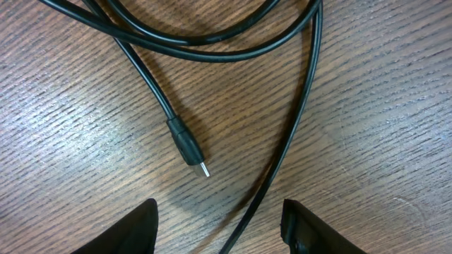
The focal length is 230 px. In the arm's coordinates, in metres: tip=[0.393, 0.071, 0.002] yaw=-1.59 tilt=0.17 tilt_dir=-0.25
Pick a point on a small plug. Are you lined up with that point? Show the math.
Small plug: pixel (191, 151)
Spot straight below the gripper: (222, 194)
Offset right in the image ≈ -0.013 m
Offset up in the image ≈ 0.024 m
Image right, in the arm's axes = (cos(yaw), sin(yaw)) = (cos(-1.59), sin(-1.59)) = (-0.019, -1.000)
Image up, in the arm's axes = (-sin(yaw), cos(yaw)) = (1.000, -0.019)
Move = offset right × image right + offset up × image up = -0.013 × (-0.019, -1.000) + 0.024 × (1.000, -0.019) = (0.024, 0.013) m
Goal = tip + move = (0.393, 0.071) + (0.024, 0.013) = (0.417, 0.084) m
Length of the move = √(0.024² + 0.013²) = 0.027 m
Lined up (within 0.02 m)? 0.027 ≥ 0.02, so no
